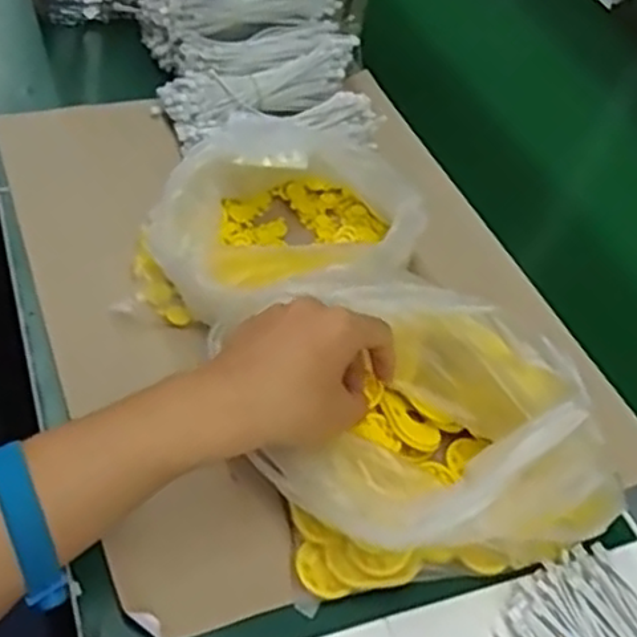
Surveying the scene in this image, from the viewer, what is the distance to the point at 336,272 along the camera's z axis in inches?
22.46

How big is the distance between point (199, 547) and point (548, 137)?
1.369m

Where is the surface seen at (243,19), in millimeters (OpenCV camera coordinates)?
(-73, -290, 791)

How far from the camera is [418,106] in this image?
5.775ft

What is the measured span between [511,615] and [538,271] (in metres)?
0.902

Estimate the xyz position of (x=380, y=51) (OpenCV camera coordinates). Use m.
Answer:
(0.127, -0.553, 1.709)

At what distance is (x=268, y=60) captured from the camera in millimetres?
796

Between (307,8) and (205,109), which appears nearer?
(205,109)

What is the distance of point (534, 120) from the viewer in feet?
5.475

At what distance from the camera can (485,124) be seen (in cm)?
173.7

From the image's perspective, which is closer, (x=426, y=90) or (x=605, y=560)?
(x=605, y=560)

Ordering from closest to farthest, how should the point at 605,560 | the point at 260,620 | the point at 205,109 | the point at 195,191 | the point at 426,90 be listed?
1. the point at 260,620
2. the point at 605,560
3. the point at 195,191
4. the point at 205,109
5. the point at 426,90

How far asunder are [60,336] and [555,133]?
3.818 ft

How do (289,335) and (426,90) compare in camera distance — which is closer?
(289,335)

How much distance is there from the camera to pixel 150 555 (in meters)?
0.484

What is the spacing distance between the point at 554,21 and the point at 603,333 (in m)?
0.651

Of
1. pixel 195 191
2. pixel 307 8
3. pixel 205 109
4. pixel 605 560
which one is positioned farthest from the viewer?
pixel 307 8

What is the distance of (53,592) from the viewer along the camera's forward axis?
44.6 cm

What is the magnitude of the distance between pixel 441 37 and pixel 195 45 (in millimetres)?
1046

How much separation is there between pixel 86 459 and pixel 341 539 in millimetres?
160

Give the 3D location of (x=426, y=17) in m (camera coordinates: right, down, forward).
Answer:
(0.219, -0.610, 1.676)

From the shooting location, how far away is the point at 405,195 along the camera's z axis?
2.129ft

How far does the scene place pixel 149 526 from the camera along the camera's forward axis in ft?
1.612
